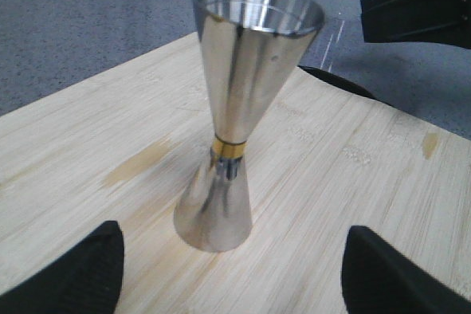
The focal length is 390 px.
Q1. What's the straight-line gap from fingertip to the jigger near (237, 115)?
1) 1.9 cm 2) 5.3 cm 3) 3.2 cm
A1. 2

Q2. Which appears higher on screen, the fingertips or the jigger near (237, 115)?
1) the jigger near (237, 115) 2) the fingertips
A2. 1

